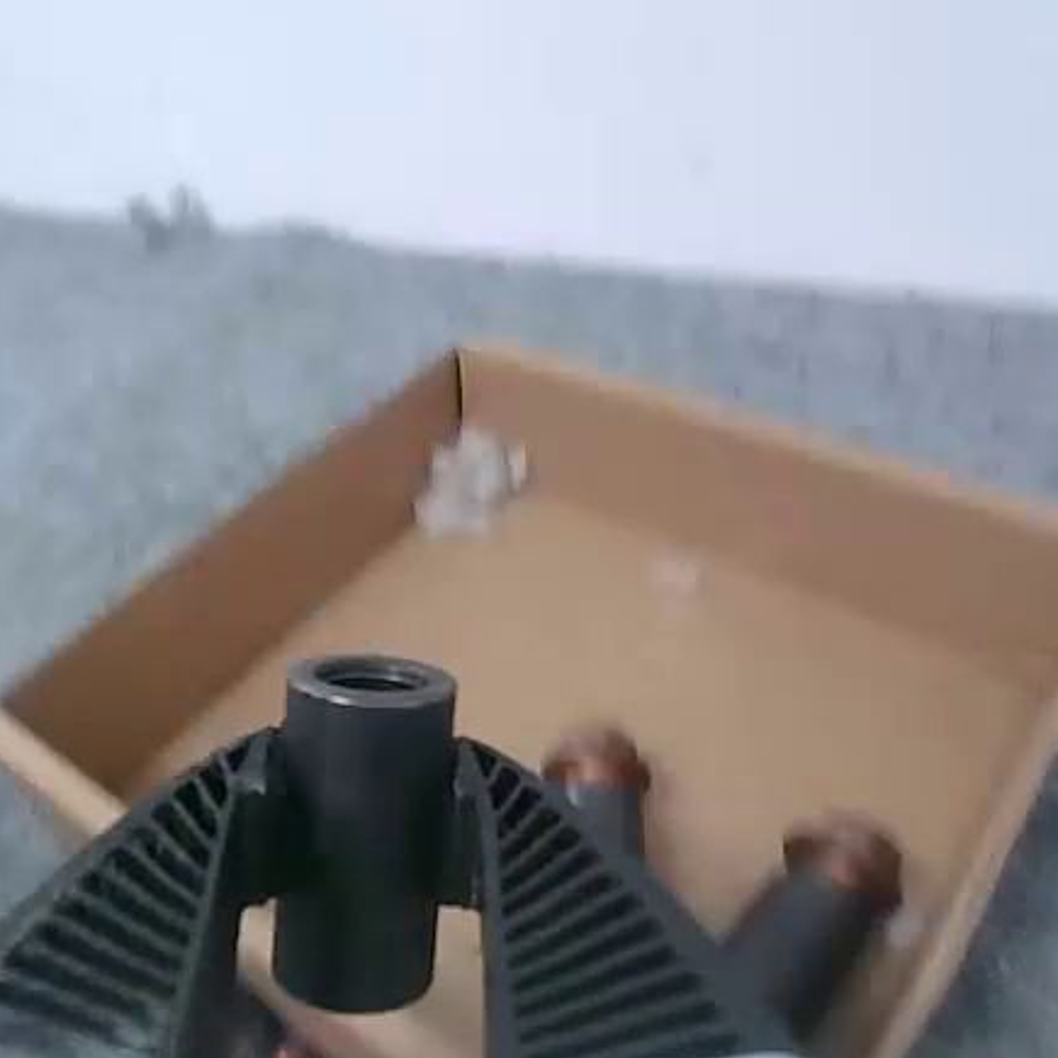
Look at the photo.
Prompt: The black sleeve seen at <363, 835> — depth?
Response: About 110 millimeters

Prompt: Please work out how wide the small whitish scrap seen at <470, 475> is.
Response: About 22 millimeters

